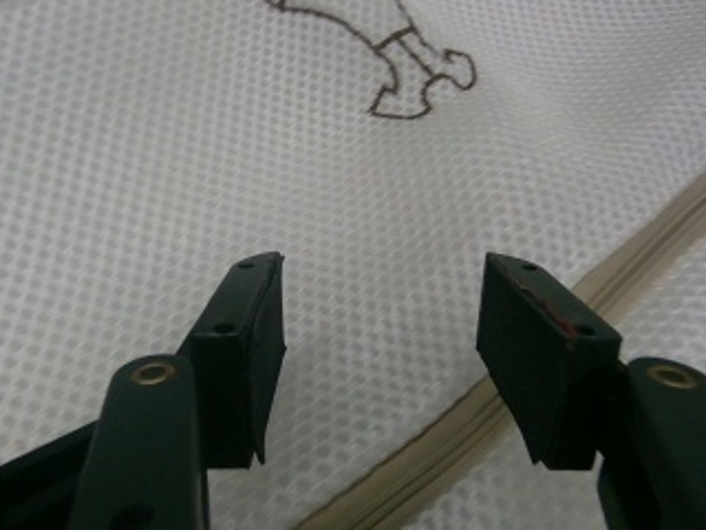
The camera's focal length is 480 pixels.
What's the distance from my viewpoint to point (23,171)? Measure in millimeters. 146 millimeters
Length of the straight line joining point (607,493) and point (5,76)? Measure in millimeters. 197 millimeters
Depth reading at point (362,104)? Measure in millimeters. 173 millimeters
